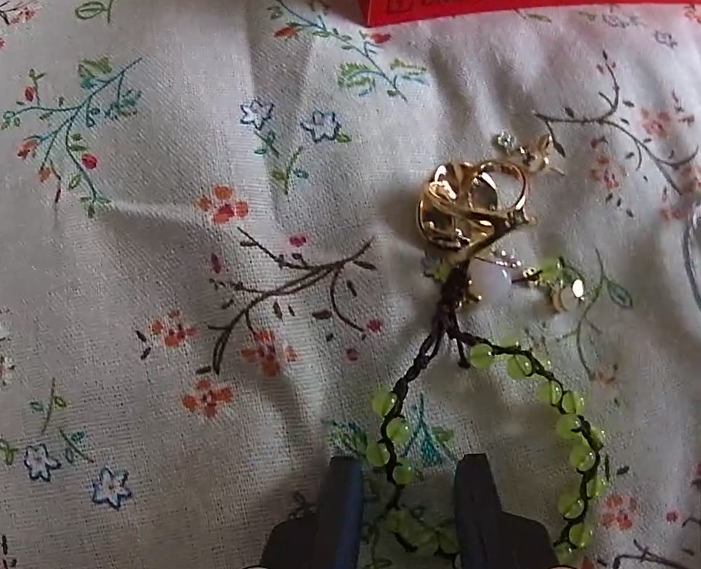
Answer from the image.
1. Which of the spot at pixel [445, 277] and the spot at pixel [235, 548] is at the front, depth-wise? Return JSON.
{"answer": "spot at pixel [235, 548]"}
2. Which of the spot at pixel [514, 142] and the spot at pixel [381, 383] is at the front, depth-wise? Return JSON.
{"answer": "spot at pixel [381, 383]"}
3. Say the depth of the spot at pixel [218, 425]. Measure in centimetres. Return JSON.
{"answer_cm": 11.7}
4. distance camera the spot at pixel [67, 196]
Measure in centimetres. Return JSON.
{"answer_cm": 13.5}
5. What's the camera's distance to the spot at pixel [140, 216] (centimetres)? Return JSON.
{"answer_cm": 13.2}
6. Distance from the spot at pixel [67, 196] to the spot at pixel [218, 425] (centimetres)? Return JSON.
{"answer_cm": 7.3}
